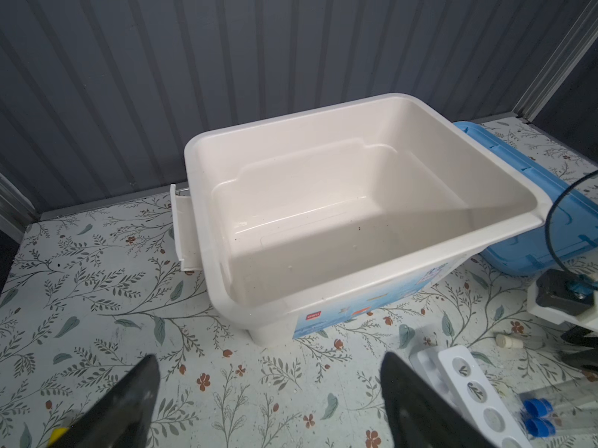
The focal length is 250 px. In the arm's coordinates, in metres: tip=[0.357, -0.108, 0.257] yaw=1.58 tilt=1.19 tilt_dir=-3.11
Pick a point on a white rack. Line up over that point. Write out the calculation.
White rack: pixel (480, 387)
Spot straight below the gripper: (277, 429)
Offset right in the picture ≈ 0.209 m
Offset up in the picture ≈ 0.026 m
Picture right, in the arm's axes = (cos(yaw), sin(yaw)) = (cos(1.58), sin(1.58)) = (-0.009, 1.000)
Picture up, in the arm's axes = (-sin(yaw), cos(yaw)) = (-1.000, -0.009)
Move = offset right * picture right + offset up * picture up = 0.209 * (-0.009, 1.000) + 0.026 * (-1.000, -0.009) = (-0.028, 0.209) m
New position = tip + move = (0.357, -0.108) + (-0.028, 0.209) = (0.329, 0.101) m
Distance to move = sqrt((-0.028)^2 + 0.209^2) = 0.211 m
Lined up before moving (within 0.02 m)? 0.211 >= 0.02, so no
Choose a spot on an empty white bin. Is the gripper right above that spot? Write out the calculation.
Empty white bin: pixel (297, 128)
Spot straight below the gripper: (277, 429)
Offset right in the picture ≈ 0.040 m
Offset up in the picture ≈ 0.293 m
Picture right, in the arm's axes = (cos(yaw), sin(yaw)) = (cos(1.58), sin(1.58)) = (-0.009, 1.000)
Picture up, in the arm's axes = (-sin(yaw), cos(yaw)) = (-1.000, -0.009)
Move = offset right * picture right + offset up * picture up = 0.040 * (-0.009, 1.000) + 0.293 * (-1.000, -0.009) = (-0.293, 0.037) m
New position = tip + move = (0.357, -0.108) + (-0.293, 0.037) = (0.064, -0.071) m
Distance to move = sqrt((-0.293)^2 + 0.037^2) = 0.295 m
Lined up (within 0.02 m)? 0.295 >= 0.02, so no
